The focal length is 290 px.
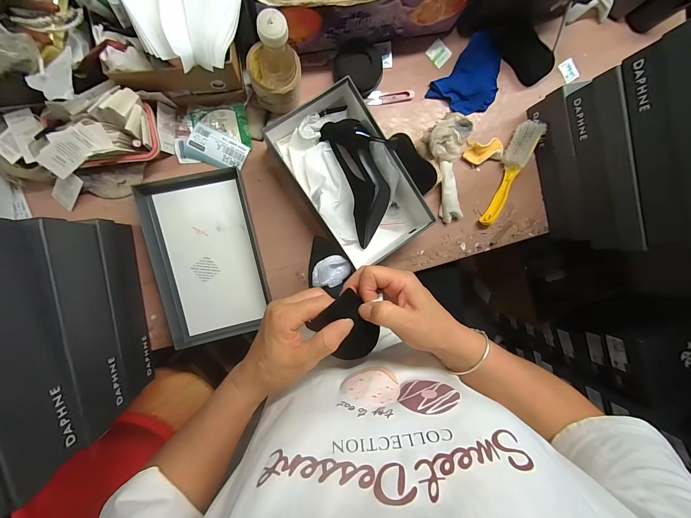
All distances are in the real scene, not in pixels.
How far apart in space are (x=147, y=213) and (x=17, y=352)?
11.04 inches

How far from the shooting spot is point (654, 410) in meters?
0.78

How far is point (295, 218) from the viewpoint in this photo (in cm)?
59.0

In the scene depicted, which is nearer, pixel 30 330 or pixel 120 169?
pixel 30 330

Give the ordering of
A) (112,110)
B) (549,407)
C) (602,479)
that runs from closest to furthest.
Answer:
1. (602,479)
2. (549,407)
3. (112,110)

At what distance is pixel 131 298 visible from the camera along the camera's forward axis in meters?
0.52

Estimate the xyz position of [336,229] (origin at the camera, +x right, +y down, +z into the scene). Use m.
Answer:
(-0.017, -0.056, 0.547)

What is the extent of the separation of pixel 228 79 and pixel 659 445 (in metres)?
0.70

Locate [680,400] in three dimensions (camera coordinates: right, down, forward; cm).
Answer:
(84.2, 35.6, 73.3)

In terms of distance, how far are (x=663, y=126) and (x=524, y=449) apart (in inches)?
19.71

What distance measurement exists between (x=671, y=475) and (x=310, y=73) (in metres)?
0.71

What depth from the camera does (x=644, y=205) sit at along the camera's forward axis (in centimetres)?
46.2

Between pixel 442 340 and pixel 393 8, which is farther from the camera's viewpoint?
pixel 393 8

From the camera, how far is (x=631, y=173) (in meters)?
0.47

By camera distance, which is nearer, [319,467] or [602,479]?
[319,467]

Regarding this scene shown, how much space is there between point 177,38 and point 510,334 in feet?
4.89

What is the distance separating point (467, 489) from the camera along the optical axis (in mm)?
189

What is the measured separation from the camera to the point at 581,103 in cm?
51.5

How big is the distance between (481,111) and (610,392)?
3.094ft

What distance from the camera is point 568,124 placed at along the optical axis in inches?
21.57

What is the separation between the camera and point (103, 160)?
48.7 centimetres

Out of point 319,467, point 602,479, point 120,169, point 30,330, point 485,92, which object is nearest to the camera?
point 319,467

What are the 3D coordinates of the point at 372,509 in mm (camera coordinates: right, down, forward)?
(17, 159, 184)
